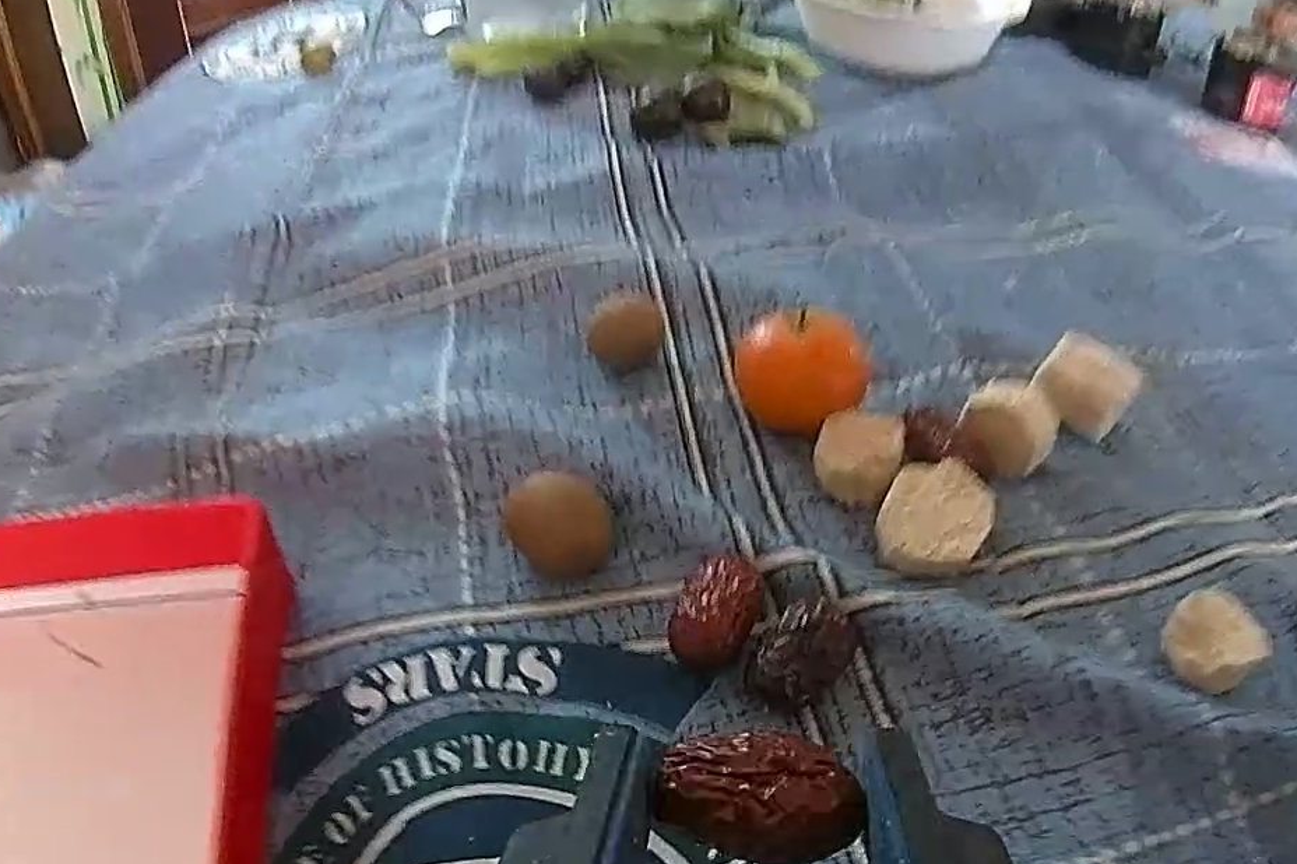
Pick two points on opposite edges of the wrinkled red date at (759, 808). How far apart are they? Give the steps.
Actual span ≈ 1.9 cm
Opposite edges: (747, 860), (779, 729)
Span in pixels = sqrt((779 - 747)^2 + (860 - 729)^2) = 135 px
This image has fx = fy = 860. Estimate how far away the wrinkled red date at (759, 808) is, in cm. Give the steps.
Depth = focal length * actual span / span in pixels = 860 * 1.9 / 135 = 12.1 cm
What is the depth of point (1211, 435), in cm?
24.5
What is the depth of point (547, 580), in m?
0.198
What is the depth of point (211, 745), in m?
0.157
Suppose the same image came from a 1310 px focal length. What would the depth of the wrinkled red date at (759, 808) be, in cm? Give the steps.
Depth = focal length * actual span / span in pixels = 1310 * 1.9 / 135 = 18.4 cm
